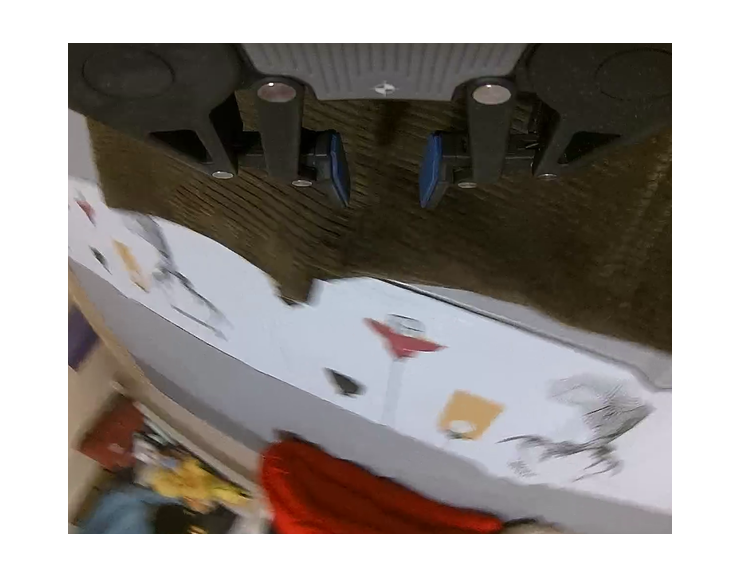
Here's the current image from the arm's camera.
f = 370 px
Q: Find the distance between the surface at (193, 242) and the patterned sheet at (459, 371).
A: 33.7cm
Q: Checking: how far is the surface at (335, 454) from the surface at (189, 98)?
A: 80.9cm
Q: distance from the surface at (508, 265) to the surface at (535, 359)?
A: 13.0cm
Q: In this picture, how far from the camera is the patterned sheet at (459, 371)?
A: 35.0cm
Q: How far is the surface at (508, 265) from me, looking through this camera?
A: 20.6cm
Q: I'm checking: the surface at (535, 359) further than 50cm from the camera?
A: no
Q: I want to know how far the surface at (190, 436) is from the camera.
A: 126.2cm
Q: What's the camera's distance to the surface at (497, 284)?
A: 21.6cm
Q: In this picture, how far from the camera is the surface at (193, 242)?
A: 40.3cm
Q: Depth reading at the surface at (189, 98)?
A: 5.8cm
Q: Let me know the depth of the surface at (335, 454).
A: 75.5cm
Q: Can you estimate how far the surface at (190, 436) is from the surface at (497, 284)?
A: 145.2cm
